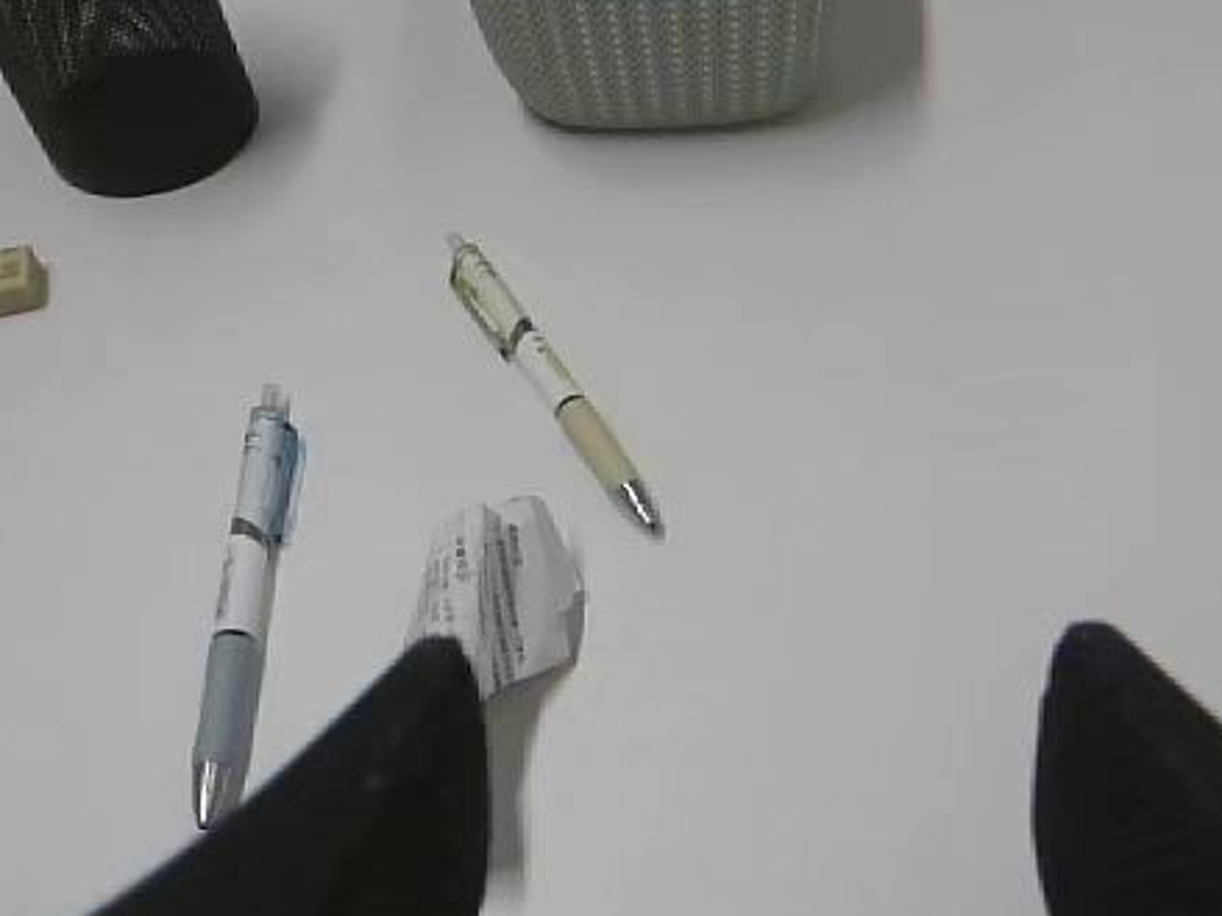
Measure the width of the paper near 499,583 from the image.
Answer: About 1.9 in
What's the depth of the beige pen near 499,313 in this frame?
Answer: About 17.8 in
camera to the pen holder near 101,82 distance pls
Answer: About 18.2 in
